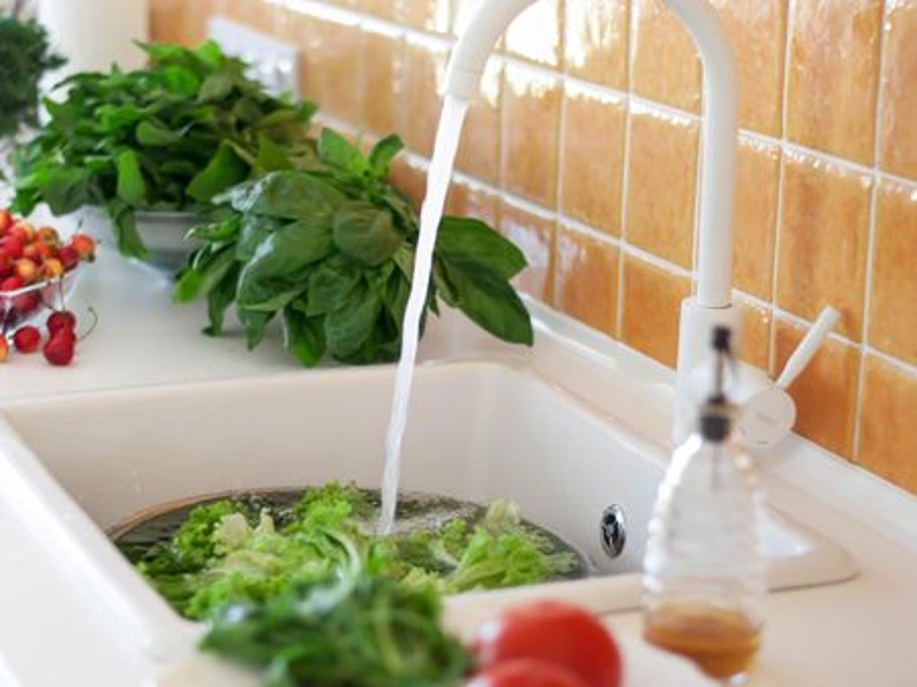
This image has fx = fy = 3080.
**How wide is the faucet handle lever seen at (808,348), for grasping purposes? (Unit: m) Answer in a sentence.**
The real-world width of the faucet handle lever seen at (808,348) is close to 0.011 m.

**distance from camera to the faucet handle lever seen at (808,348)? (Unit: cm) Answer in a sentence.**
The distance between the lens and the faucet handle lever seen at (808,348) is 176.5 cm.

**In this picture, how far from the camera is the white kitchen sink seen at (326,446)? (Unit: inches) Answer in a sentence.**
The distance from the camera to the white kitchen sink seen at (326,446) is 77.8 in.

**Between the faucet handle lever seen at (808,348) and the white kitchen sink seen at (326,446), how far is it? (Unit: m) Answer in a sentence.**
The real-world distance between the white kitchen sink seen at (326,446) and the faucet handle lever seen at (808,348) is approximately 0.357 m.

